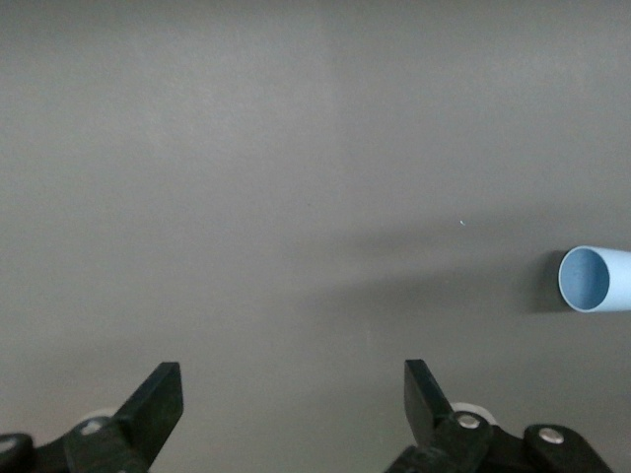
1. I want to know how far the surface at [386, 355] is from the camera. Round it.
The depth is 51 cm.
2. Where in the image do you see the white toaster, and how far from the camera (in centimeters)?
The camera can't see the white toaster from here.
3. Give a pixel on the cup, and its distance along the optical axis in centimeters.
[596, 280], 45 cm
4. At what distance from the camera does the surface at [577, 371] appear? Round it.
It's 52 cm away.
